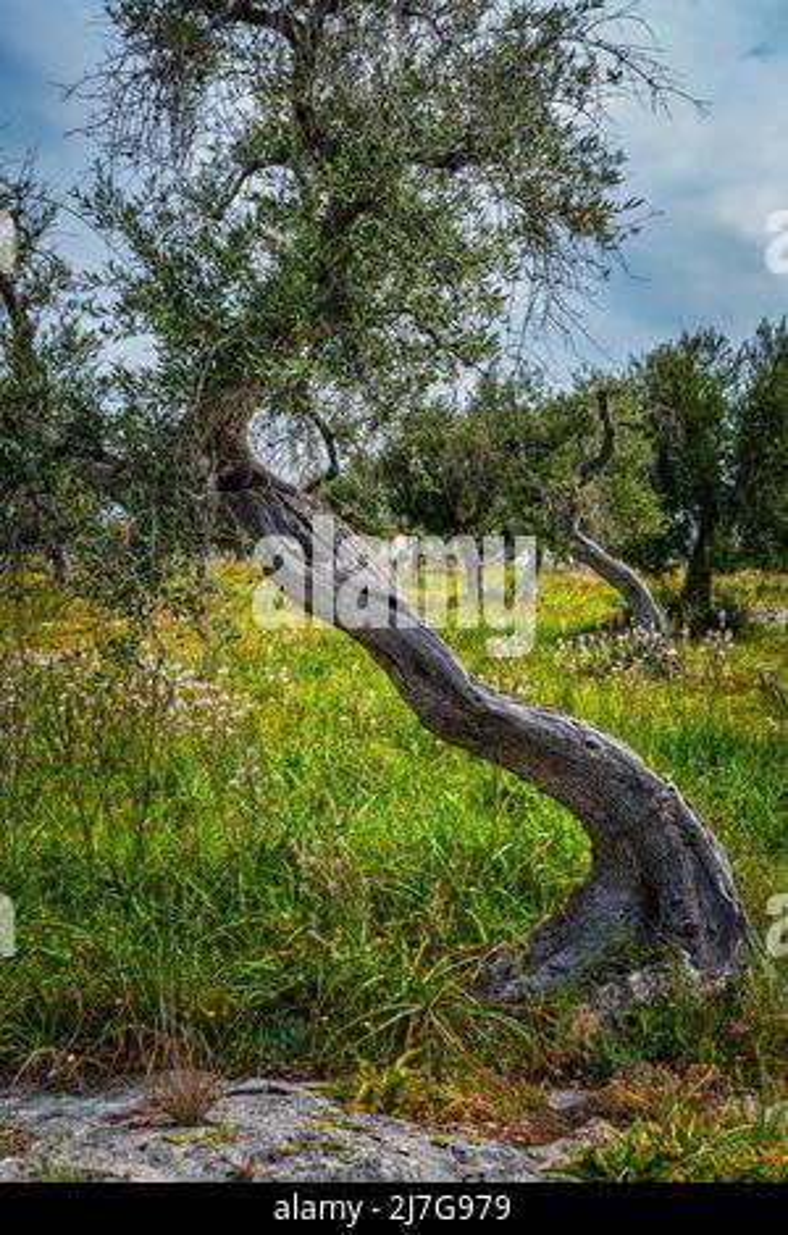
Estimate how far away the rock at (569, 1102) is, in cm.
668.0
